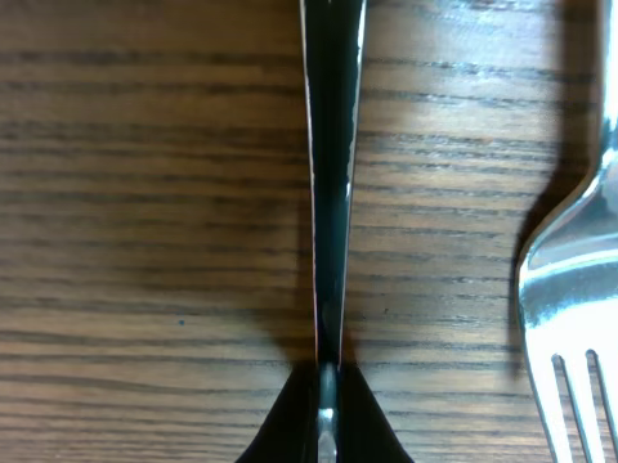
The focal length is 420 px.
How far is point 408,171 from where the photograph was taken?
73 mm

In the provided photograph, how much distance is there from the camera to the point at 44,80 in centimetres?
7.1

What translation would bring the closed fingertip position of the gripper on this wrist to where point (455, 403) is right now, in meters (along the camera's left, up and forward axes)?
(-0.030, -0.006, 0.001)

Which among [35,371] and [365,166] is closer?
[365,166]

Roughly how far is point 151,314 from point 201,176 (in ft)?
0.112

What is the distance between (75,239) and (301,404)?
0.177 ft

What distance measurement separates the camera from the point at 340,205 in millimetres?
77

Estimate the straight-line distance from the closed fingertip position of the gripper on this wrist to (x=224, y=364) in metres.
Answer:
0.023

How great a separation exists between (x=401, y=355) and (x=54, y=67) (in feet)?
0.278

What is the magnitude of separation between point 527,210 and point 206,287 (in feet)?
0.210

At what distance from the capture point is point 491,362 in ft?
0.296

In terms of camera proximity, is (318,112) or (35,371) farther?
(35,371)

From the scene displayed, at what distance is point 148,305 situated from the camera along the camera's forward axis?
0.090 metres

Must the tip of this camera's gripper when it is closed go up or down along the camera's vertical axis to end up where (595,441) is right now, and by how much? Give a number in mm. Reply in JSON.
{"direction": "down", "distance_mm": 17}

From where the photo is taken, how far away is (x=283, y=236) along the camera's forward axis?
8.0cm

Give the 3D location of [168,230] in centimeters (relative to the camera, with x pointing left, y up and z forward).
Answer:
(2.7, 0.0, 8.2)

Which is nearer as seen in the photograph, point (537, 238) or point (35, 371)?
point (537, 238)

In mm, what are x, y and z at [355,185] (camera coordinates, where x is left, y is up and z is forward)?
(-8, 8, 75)

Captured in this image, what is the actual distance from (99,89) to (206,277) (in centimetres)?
3.9

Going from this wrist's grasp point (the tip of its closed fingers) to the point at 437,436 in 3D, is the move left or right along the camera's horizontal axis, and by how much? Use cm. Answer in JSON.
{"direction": "right", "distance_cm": 2.8}

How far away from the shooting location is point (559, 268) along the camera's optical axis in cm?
7.8

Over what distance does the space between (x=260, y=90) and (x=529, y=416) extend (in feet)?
0.311

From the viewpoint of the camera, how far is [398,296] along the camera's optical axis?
8.4 centimetres

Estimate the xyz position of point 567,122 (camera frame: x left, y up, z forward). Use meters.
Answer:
(-0.043, 0.018, 0.067)

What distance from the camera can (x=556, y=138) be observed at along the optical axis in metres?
0.068
